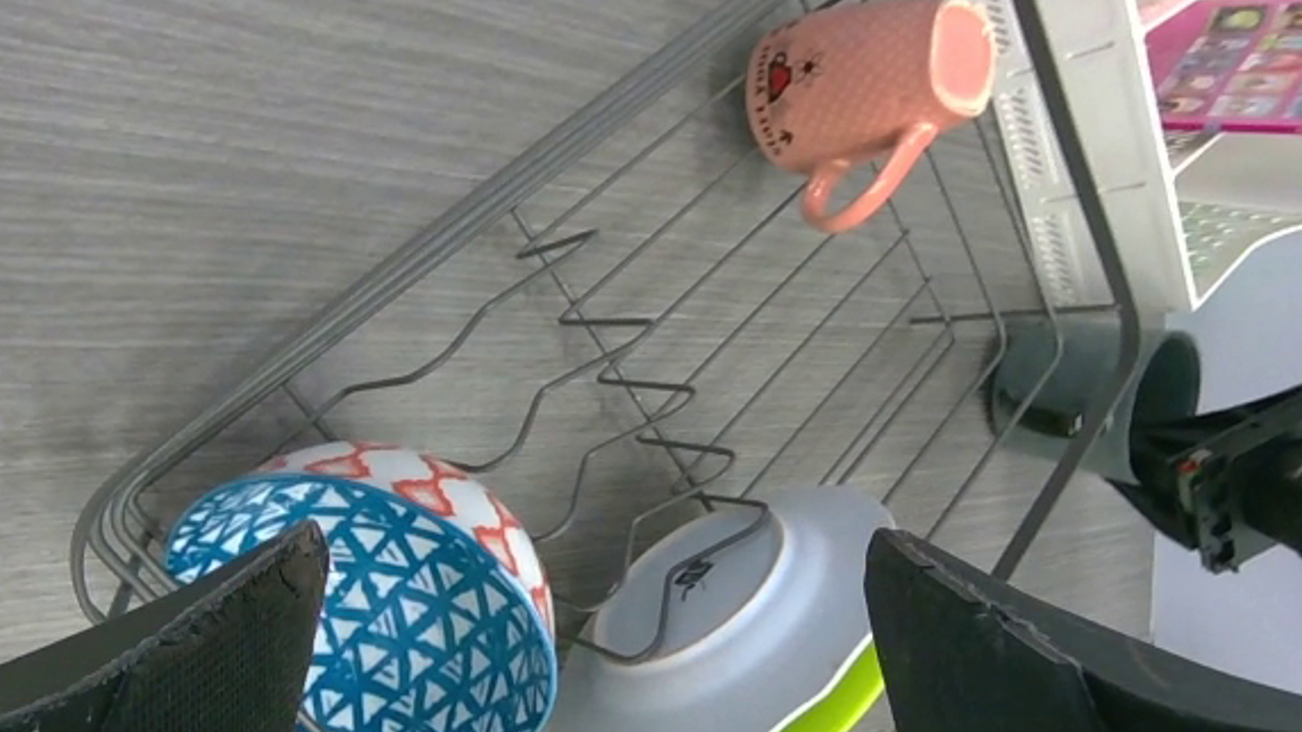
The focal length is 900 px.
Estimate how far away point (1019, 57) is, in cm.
51.7
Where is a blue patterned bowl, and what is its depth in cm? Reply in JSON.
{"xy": [432, 669], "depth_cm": 29.9}
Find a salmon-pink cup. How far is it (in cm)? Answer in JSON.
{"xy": [862, 82], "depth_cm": 35.4}
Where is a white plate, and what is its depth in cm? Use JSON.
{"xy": [766, 617], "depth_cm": 29.0}
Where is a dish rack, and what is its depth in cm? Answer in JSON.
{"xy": [626, 339], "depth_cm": 39.7}
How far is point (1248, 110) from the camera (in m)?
0.496
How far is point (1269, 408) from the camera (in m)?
0.458
